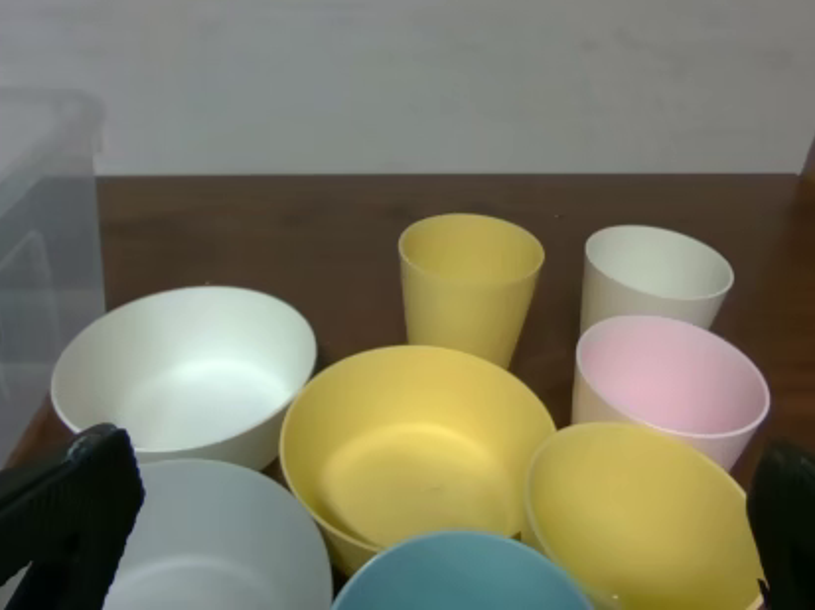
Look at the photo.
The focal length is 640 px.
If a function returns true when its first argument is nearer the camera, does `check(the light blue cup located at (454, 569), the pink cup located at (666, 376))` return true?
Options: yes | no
yes
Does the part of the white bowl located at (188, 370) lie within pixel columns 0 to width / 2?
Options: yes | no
yes
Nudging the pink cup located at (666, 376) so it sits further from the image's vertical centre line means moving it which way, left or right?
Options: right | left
right
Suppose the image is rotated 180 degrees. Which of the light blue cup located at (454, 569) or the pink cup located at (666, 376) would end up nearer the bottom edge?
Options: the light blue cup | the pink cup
the pink cup
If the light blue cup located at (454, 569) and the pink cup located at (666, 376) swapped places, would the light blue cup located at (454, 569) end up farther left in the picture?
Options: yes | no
no
